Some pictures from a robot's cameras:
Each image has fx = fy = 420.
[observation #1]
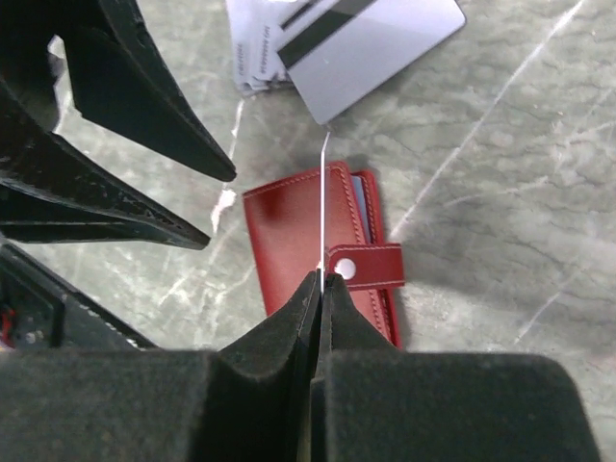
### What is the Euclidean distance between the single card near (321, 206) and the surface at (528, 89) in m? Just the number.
0.108

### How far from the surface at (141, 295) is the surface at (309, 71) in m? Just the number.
0.215

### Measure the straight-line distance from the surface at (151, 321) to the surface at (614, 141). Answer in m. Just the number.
0.312

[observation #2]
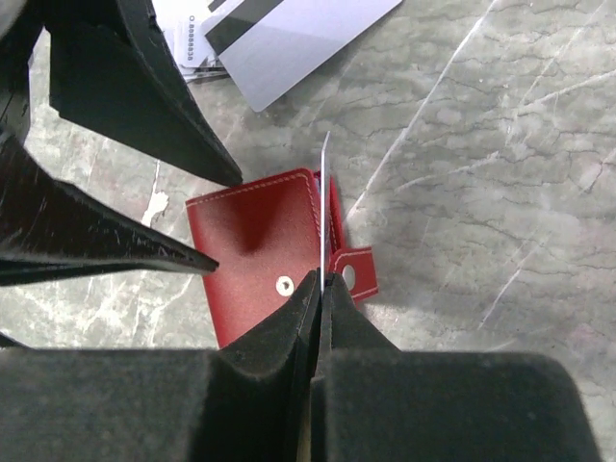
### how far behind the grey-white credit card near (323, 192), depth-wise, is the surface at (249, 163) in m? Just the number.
0.038

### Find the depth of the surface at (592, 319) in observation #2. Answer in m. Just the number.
0.160

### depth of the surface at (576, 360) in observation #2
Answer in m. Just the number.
0.164

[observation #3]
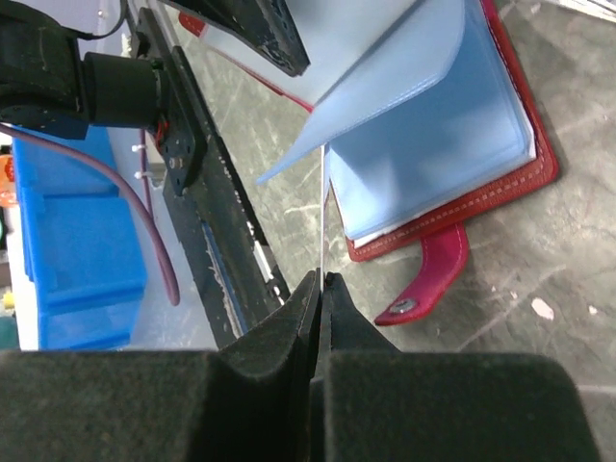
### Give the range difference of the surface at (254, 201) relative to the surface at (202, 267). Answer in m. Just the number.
-0.077

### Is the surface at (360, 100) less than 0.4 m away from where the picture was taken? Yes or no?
Yes.

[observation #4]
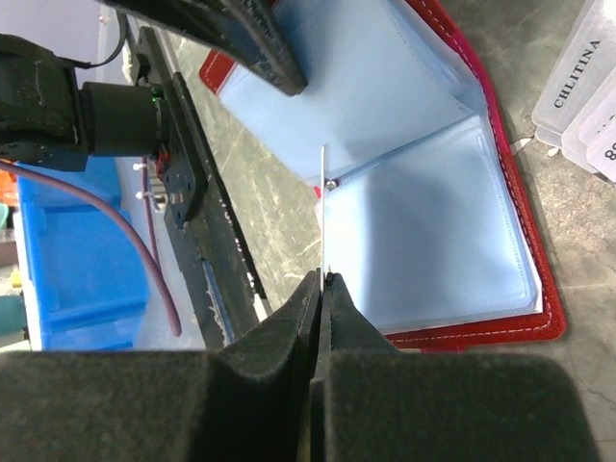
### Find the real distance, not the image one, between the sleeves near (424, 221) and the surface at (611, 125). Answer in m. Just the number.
0.068

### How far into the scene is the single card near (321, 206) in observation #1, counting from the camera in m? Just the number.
0.210

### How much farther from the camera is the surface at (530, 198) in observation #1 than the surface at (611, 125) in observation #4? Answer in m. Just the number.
0.085

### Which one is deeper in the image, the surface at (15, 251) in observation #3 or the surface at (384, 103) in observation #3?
surface at (15, 251) in observation #3

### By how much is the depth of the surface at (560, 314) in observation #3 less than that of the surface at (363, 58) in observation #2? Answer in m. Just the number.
0.063

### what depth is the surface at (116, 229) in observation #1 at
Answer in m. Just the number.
0.190

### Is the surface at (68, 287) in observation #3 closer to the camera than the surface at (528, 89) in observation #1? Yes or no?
No.

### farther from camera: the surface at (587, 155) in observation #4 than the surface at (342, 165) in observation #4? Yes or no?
No.

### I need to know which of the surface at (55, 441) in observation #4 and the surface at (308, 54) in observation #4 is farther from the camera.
surface at (308, 54) in observation #4

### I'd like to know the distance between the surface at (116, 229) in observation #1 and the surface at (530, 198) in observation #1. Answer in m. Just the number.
0.183

